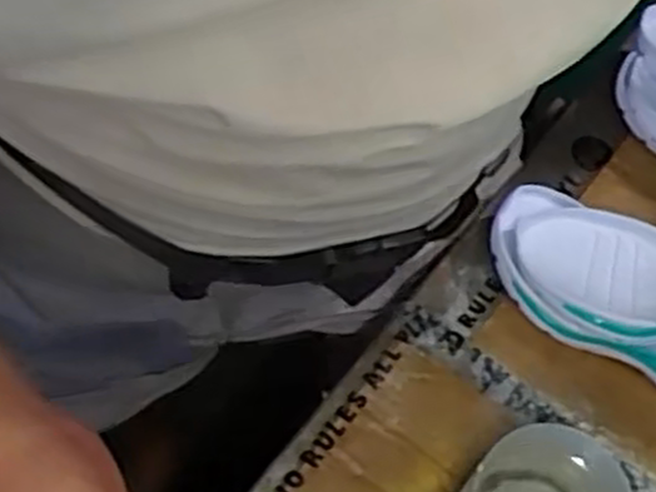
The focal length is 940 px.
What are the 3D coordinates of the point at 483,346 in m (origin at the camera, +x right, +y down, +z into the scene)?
(0.110, 0.070, 0.654)

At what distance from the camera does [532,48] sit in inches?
13.82

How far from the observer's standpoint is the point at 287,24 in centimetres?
32.0

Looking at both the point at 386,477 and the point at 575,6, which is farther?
the point at 386,477

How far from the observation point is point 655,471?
60.9cm

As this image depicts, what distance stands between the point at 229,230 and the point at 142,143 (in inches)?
2.55

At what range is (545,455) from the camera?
0.58 m

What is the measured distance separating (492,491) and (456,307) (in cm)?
14.9

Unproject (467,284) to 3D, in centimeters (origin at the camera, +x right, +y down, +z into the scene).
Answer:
(10.2, 2.8, 68.1)

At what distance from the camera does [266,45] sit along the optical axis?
0.32 metres

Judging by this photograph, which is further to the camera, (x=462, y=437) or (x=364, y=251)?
(x=462, y=437)

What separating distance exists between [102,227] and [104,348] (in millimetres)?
309

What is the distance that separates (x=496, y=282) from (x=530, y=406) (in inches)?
3.75

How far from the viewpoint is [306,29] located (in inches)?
12.66

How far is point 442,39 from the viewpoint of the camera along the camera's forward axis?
1.112 feet

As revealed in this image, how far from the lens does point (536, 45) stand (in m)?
0.35

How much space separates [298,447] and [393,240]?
0.658 feet

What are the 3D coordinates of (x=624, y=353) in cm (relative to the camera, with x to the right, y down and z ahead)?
(20.5, 7.4, 63.2)

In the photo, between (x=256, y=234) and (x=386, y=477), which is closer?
(x=256, y=234)

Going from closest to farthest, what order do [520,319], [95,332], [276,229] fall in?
[276,229] → [520,319] → [95,332]

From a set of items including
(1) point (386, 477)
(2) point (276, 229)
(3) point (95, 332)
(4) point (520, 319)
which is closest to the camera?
(2) point (276, 229)

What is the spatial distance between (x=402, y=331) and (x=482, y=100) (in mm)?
316

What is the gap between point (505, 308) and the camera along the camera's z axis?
0.67 metres
